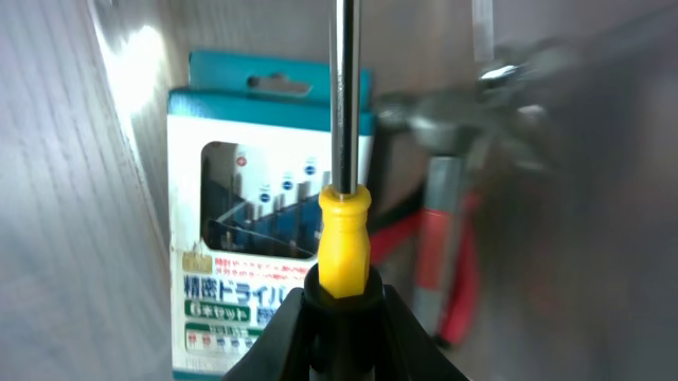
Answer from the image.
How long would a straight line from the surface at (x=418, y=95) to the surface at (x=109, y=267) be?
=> It's about 0.177 metres.
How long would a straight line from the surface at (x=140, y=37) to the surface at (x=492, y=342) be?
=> It's about 0.244 metres.
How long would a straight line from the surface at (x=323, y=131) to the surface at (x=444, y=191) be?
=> It's about 0.057 metres.
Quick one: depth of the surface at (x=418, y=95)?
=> Looks like 0.162 metres.
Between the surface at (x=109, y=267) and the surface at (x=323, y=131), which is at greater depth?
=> The surface at (x=109, y=267) lies farther out.
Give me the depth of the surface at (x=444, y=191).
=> 0.145 metres or so.
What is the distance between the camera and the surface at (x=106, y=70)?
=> The surface at (x=106, y=70) sits about 0.150 metres away.
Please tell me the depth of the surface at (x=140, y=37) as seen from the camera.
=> That's 0.147 metres.
